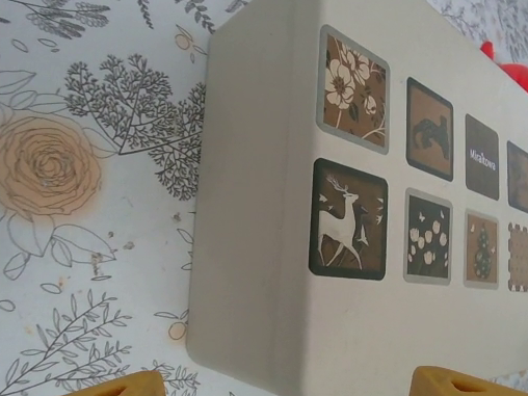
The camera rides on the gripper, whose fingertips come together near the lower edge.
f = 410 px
Q: Should the TCP slide left or right to align with the white deer at pixel x=340, y=229?
[A] left
[B] right
A: B
Q: Would the gripper still be short of the white deer at pixel x=340, y=229 after advancing 5 inches in the direction it points?
[A] Yes
[B] No
A: B
Q: What vertical offset, in the gripper frame, lies between the white deer at pixel x=340, y=229 and the gripper's approach axis?
A: up by 0.5 inches
